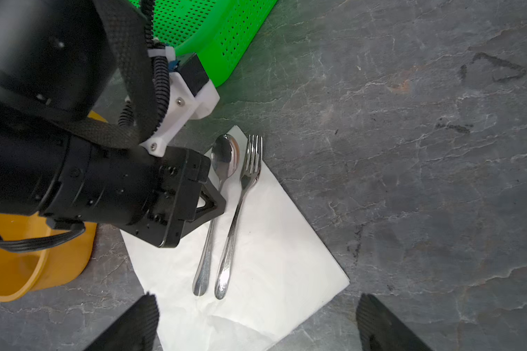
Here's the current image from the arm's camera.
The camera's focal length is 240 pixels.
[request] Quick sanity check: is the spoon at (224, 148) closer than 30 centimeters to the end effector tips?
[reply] yep
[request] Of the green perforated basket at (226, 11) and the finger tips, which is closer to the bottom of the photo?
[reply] The finger tips are closer to the bottom edge than the green perforated basket at (226, 11).
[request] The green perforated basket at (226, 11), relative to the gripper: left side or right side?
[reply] Pretty sure it's left.
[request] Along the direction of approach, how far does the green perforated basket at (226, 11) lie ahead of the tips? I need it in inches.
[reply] 7.8 inches from the fingertips.
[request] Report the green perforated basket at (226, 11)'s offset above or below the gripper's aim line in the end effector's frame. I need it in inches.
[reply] Move 4.5 inches up.
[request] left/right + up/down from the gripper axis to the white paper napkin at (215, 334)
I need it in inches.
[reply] Shift 1.5 inches to the left and 5.8 inches down.
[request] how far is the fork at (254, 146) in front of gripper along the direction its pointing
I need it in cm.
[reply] 19.8 centimeters or so.
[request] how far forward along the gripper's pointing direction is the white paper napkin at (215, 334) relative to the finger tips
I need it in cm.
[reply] About 7.8 centimeters, forward only.
